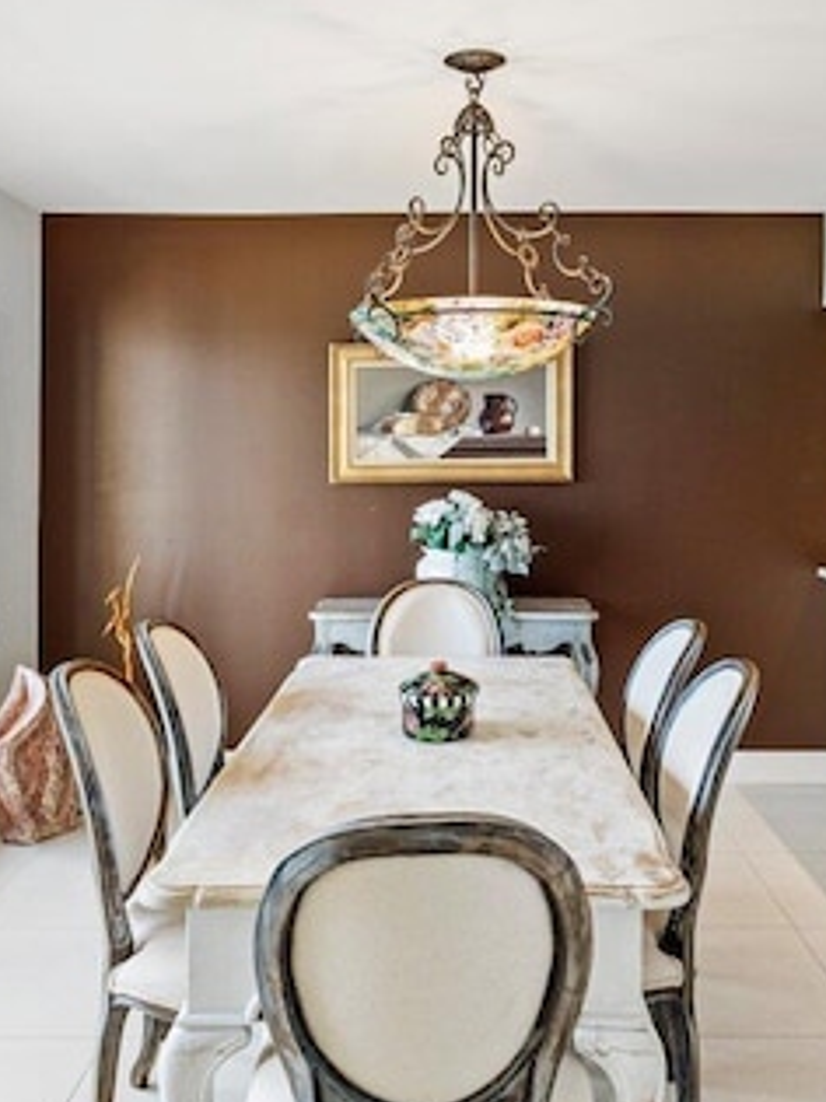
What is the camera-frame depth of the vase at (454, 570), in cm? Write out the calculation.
Edge pixels: (416, 560), (494, 576)
True size across the view ≈ 30.6 cm
Apparent size = sqrt((494 - 416)^2 + (576 - 560)^2) = 80 px
Focal length ≈ 1190 px
Distance from the camera = focal length * true size / apparent size = 1190 * 30.6 / 80 = 455.2 cm
